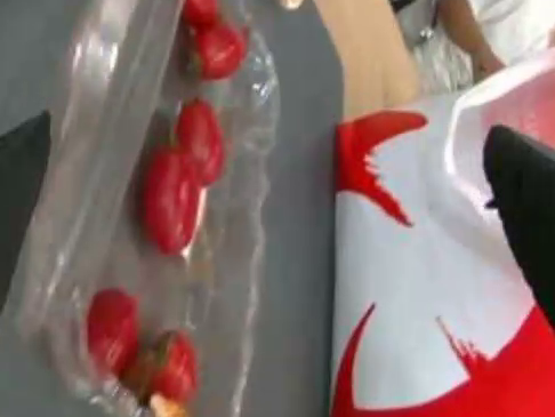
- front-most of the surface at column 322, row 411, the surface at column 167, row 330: the surface at column 167, row 330
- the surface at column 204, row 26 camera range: 12 inches
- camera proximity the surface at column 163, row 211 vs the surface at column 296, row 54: the surface at column 163, row 211
